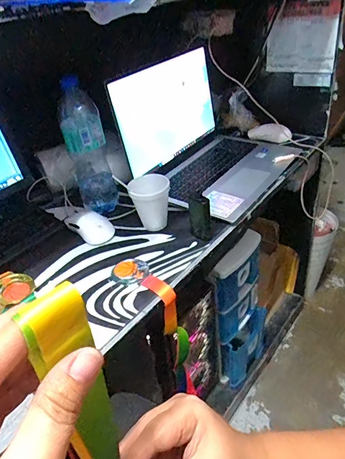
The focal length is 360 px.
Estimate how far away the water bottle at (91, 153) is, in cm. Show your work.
Endpoints: (68, 75), (104, 214)
True size ≈ 28.9 cm
Size in pixels = √((104 - 68)² + (214 - 75)²) = 144 px
Depth = focal length · true size / size in pixels = 360 · 28.9 / 144 = 72.2 cm
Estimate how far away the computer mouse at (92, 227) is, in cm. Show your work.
Endpoints: (74, 213), (108, 241)
True size ≈ 8.8 cm
Size in pixels = √((108 - 74)² + (241 - 213)²) = 44 px
Depth = focal length · true size / size in pixels = 360 · 8.8 / 44 = 72.0 cm
